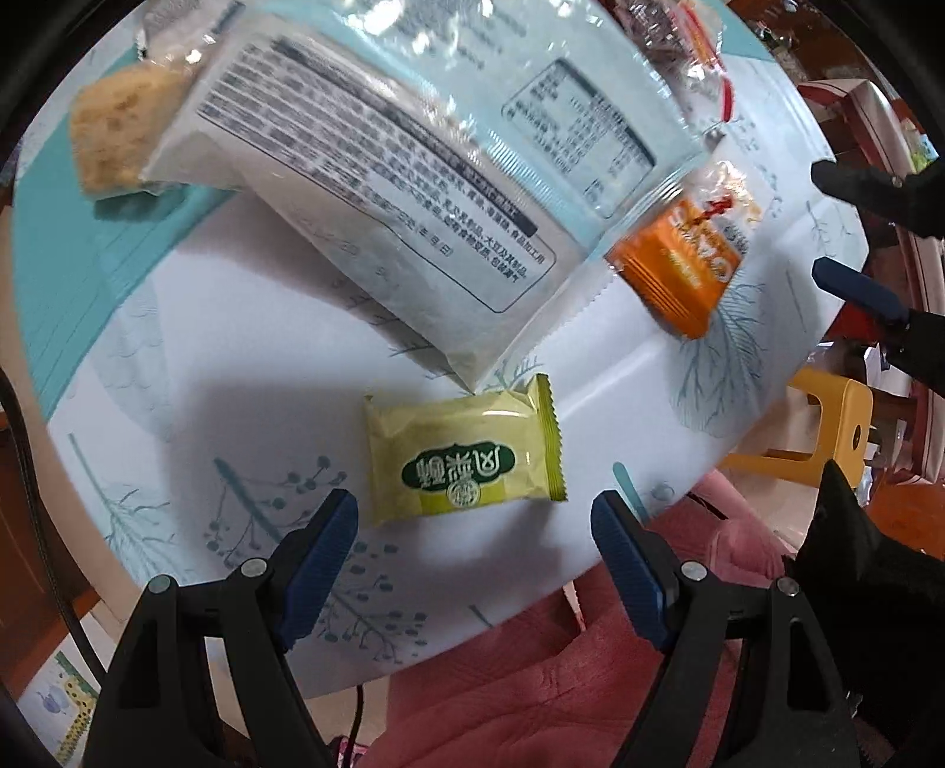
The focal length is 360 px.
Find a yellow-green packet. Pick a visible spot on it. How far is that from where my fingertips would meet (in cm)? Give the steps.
Where the fingertips would meet: pixel (469, 495), depth ≈ 13.1 cm
Yellow-green packet: pixel (494, 446), depth ≈ 12.9 cm
Ahead = object depth - fingertip depth = 12.9 - 13.1 = -0.2 cm
Right of the fingertips ≈ 0.9 cm
Down from the fingertips ≈ -1.8 cm
Distance = √(ahead² + right² + down²) = √((-0.2)² + 0.9² + (-1.8)²) = 2.0 cm
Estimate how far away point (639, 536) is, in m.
0.084
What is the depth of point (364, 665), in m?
0.147
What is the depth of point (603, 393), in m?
0.145
